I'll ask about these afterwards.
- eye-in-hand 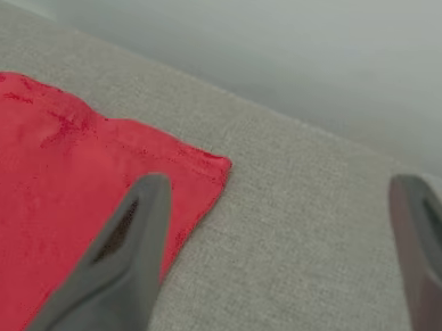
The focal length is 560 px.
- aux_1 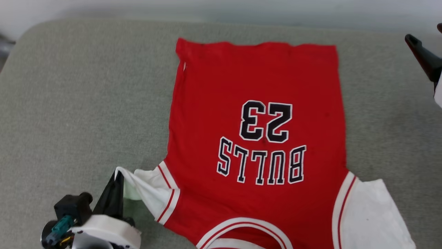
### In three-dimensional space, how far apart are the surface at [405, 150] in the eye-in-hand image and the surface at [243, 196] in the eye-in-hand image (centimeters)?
28.7

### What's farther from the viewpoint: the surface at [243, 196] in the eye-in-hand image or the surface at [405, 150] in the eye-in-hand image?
surface at [405, 150] in the eye-in-hand image

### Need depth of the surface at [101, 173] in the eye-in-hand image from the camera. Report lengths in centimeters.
33.7

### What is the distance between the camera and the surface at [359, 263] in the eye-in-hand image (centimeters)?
31.5

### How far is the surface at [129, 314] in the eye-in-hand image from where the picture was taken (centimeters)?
8.5

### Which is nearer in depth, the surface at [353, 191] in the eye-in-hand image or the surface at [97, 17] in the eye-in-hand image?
surface at [353, 191] in the eye-in-hand image

